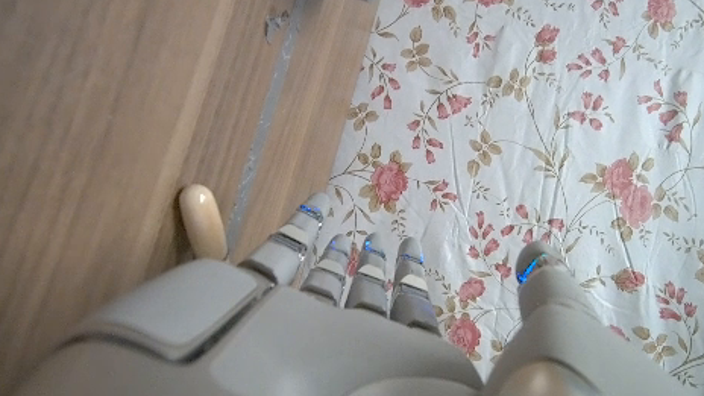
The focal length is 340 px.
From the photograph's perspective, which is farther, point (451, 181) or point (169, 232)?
point (451, 181)

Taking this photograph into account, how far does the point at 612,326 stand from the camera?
1.522ft

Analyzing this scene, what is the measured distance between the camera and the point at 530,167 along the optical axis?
1.666 ft

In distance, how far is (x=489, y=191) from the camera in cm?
50.8

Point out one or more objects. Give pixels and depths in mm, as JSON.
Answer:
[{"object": "wooden maraca handle", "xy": [204, 220], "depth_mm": 182}]

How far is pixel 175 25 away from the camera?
0.504 feet

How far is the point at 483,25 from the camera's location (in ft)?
1.794

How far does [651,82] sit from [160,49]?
2.194 feet

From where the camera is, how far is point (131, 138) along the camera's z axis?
143 millimetres

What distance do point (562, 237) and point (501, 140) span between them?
169mm

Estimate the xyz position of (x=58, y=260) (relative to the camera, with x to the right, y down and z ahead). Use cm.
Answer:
(-9.8, 2.0, 12.4)

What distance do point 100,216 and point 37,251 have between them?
0.023m

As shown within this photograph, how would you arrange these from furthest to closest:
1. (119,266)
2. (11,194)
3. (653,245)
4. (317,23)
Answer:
1. (653,245)
2. (317,23)
3. (119,266)
4. (11,194)

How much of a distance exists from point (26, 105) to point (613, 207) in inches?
24.71

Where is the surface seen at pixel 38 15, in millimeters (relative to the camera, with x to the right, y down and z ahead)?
(-83, -44, 105)

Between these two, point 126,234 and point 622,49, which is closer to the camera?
point 126,234

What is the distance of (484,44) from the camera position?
54.2 cm

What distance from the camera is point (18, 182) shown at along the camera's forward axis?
10.8 cm
